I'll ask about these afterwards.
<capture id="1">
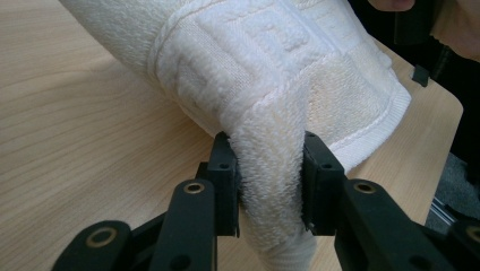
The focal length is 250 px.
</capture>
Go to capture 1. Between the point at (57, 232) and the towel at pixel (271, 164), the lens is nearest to the towel at pixel (271, 164).
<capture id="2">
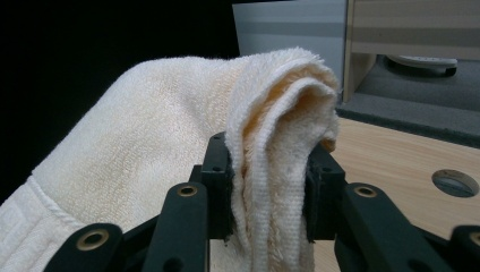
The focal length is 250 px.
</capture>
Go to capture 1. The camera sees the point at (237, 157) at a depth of 8 centimeters.
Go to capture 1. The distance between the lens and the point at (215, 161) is 8 centimeters.
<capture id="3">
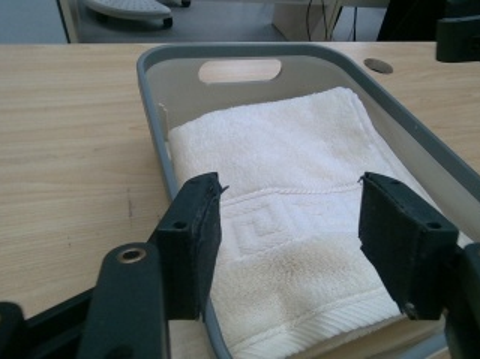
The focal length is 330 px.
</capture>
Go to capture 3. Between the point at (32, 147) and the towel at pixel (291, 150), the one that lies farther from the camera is the point at (32, 147).
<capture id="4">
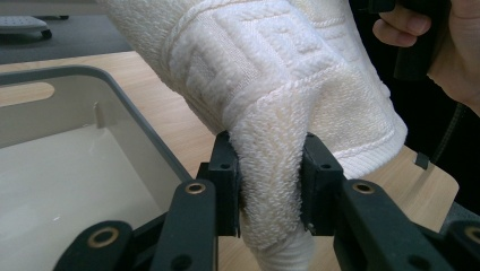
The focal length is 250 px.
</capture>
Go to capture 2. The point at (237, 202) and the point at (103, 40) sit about 106 centimeters from each other.
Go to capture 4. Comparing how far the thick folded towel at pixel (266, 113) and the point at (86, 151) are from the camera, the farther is the point at (86, 151).
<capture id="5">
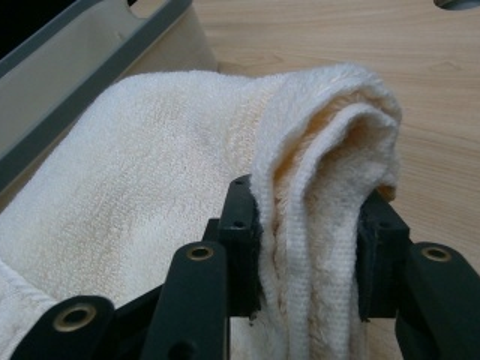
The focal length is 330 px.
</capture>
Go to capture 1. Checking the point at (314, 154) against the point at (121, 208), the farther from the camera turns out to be the point at (121, 208).
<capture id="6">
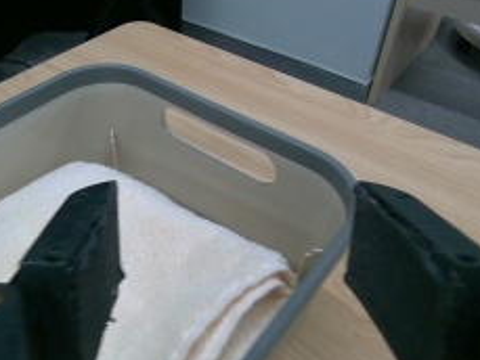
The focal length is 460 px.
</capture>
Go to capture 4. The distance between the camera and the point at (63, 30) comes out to 167 centimeters.
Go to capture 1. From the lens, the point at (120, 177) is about 14 centimeters away.
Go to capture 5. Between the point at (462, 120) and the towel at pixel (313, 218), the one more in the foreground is the towel at pixel (313, 218).
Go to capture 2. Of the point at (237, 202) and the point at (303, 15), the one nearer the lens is the point at (237, 202).
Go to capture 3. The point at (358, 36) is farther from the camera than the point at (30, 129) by 146 centimeters.
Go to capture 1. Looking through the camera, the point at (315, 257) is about 15 centimeters away.
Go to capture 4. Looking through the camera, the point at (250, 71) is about 9 centimeters away.
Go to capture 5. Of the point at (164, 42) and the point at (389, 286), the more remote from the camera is the point at (164, 42).
